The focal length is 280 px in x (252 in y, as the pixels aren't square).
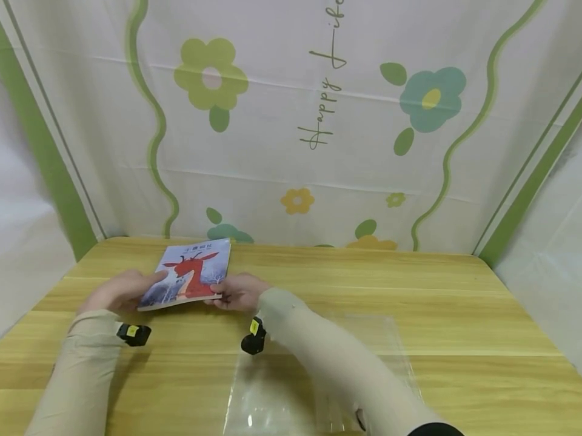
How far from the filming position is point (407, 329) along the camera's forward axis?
541 mm

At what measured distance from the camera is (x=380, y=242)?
2.443ft

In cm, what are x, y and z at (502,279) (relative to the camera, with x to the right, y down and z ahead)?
(53.7, 17.5, 67.0)

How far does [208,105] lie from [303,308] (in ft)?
1.436

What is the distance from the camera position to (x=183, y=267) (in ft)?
2.047

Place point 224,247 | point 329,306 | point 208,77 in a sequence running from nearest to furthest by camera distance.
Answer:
1. point 208,77
2. point 329,306
3. point 224,247

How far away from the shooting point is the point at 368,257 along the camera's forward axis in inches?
28.40

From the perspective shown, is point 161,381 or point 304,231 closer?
point 161,381

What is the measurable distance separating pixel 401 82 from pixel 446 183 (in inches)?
10.99

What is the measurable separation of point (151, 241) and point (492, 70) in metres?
0.846

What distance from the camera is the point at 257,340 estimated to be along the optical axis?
425 mm

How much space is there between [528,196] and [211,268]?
740 millimetres

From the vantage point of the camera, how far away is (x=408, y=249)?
2.488 feet

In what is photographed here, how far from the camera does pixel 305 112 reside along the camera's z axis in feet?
1.798

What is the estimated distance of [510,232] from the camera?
66.2cm

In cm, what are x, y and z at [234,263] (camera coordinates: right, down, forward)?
(-13.4, 12.0, 68.6)

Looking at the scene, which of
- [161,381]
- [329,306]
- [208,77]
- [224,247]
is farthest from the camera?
[224,247]

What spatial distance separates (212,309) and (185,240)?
0.266 meters

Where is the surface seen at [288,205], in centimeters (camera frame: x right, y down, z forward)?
(-0.6, -3.3, 67.9)

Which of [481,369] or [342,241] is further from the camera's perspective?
[342,241]

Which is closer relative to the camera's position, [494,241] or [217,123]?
[217,123]

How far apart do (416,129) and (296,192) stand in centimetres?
29.9

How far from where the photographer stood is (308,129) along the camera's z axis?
568 mm
